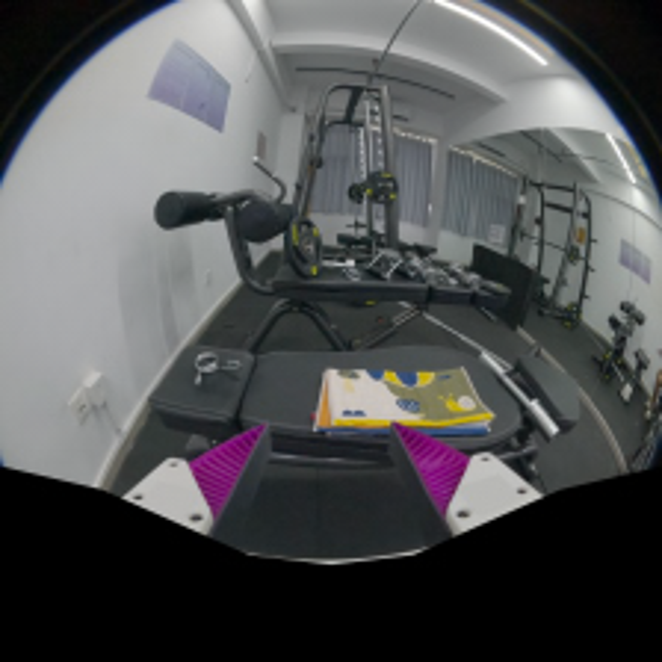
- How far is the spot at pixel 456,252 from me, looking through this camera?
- Somewhere near 485.7 centimeters.
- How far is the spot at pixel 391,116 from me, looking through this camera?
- Somewhere near 179.2 centimeters.
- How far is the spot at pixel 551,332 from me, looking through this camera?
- Somewhere near 230.1 centimeters.
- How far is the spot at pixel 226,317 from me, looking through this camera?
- Somewhere near 195.5 centimeters.
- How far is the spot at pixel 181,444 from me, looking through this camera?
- Somewhere near 87.8 centimeters.
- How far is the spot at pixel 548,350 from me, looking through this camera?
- Somewhere near 187.9 centimeters.
